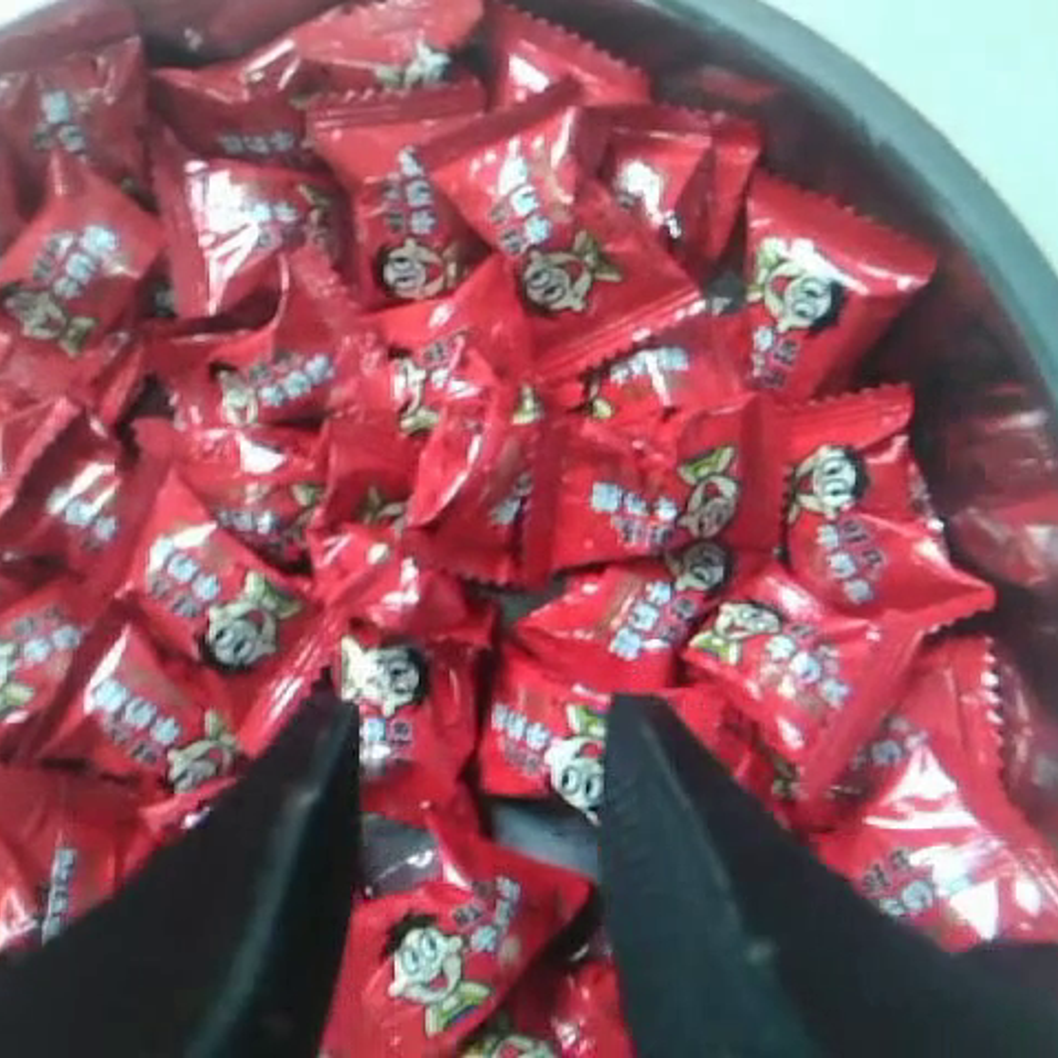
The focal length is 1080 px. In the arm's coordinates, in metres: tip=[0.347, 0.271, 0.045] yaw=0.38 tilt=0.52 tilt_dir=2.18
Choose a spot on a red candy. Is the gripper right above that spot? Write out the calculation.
Red candy: pixel (867, 545)
Spot straight below the gripper: (516, 738)
Offset right in the picture ≈ 0.053 m
Offset up in the picture ≈ 0.030 m
Picture right, in the arm's axes = (cos(yaw), sin(yaw)) = (cos(0.38), sin(0.38)) = (0.929, 0.371)
Picture up, in the arm's axes = (-sin(yaw), cos(yaw)) = (-0.371, 0.929)
Move = offset right · picture right + offset up · picture up = 0.053 · (0.929, 0.371) + 0.030 · (-0.371, 0.929) = (0.038, 0.048) m
Target = tip + move = (0.347, 0.271) + (0.038, 0.048) = (0.385, 0.319) m
Length of the move = √(0.038² + 0.048²) = 0.061 m
Lined up (within 0.02 m)? 0.061 ≥ 0.02, so no
